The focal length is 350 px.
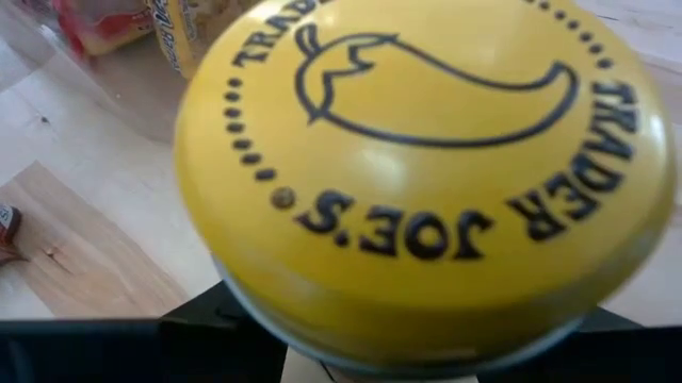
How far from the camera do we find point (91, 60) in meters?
0.22

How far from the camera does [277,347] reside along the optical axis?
0.262ft

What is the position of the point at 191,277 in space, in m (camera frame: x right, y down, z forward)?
(-0.061, 0.034, 0.141)

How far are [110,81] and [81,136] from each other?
0.04m

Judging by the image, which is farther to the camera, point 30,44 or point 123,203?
point 30,44

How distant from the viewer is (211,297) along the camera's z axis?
2.58 inches

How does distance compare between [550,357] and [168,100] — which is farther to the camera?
[168,100]

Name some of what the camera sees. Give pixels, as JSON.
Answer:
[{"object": "yellow round lid", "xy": [426, 176]}]

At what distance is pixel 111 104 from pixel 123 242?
9.3cm

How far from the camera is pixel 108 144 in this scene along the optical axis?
0.18 m

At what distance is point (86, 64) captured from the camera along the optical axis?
0.22 meters

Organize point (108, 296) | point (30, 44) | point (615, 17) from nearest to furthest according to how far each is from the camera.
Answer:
point (108, 296)
point (615, 17)
point (30, 44)

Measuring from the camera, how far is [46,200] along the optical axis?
168mm

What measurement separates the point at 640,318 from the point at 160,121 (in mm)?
227

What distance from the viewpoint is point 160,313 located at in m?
0.13

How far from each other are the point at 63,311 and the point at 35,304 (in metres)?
0.01

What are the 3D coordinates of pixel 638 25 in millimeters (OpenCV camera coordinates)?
(162, -92, 187)

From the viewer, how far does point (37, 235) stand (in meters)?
0.16
